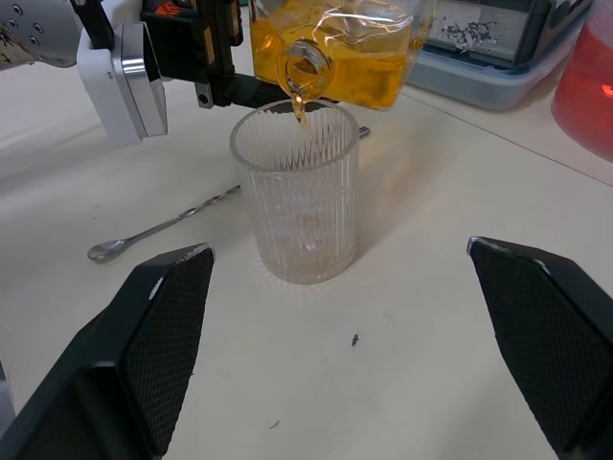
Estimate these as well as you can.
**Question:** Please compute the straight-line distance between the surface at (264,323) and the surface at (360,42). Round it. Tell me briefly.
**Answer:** 0.16 meters

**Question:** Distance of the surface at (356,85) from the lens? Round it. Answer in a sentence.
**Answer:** It's roughly 0.20 meters from the lens.

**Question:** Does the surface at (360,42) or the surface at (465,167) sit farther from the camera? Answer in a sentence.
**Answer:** The surface at (465,167) is the farther one.

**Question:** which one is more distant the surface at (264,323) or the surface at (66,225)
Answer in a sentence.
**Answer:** It would be the surface at (66,225).

